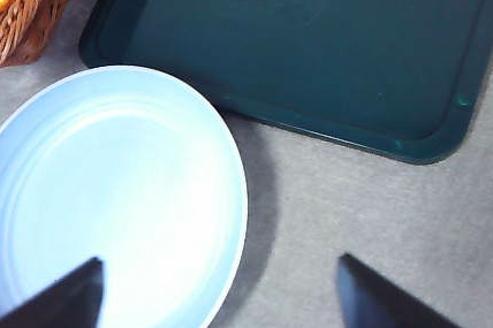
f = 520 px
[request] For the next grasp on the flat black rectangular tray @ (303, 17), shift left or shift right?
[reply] right
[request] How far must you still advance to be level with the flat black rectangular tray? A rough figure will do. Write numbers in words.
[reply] two hundred thirty-six millimetres
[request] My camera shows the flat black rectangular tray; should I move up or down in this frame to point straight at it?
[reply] up
